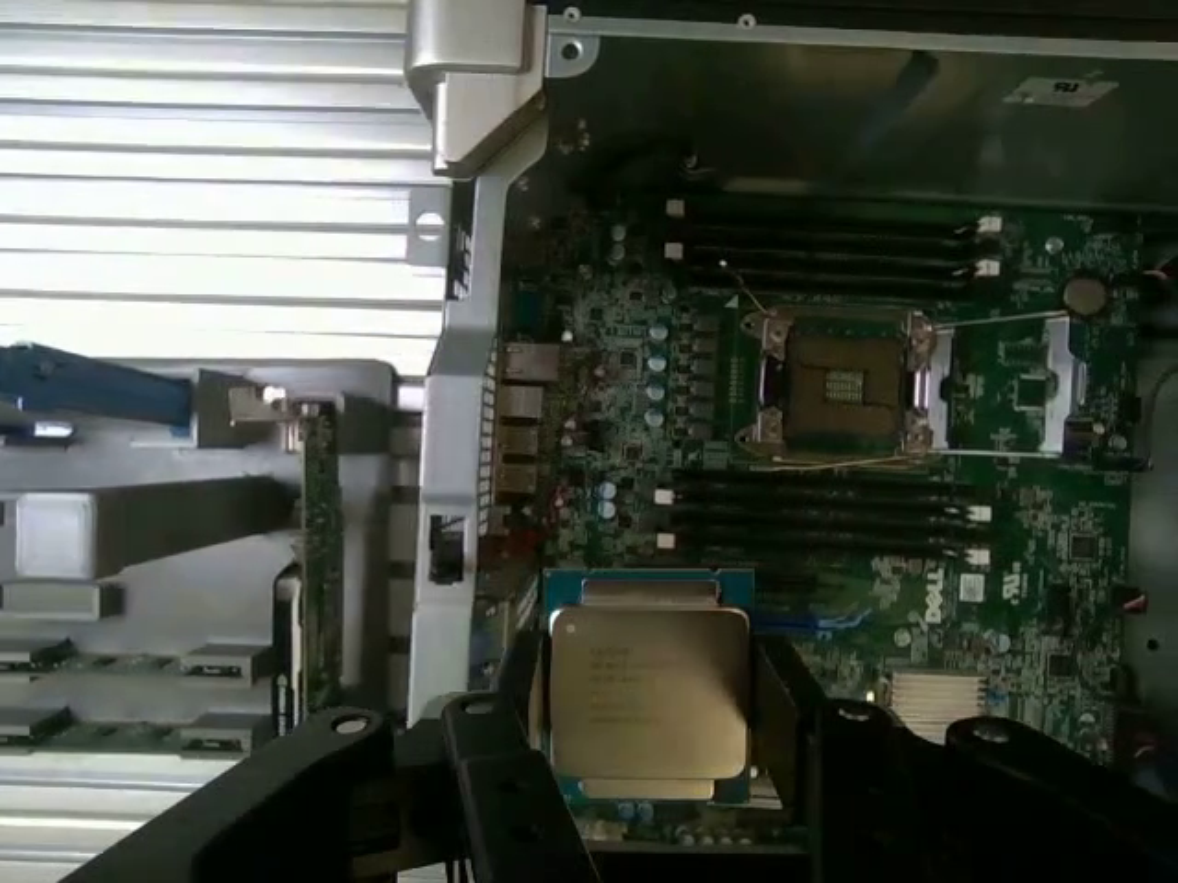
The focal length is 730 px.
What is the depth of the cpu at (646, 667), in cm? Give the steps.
Actual size: about 4.3 cm
Endpoints: (644, 800), (648, 570)
Apparent size = sqrt((648 - 644)^2 + (800 - 570)^2) = 230 px
Distance from the camera = focal length * actual size / apparent size = 730 * 4.3 / 230 = 13.6 cm
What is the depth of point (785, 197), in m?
0.354
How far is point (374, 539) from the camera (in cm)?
37.7
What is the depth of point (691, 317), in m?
0.356
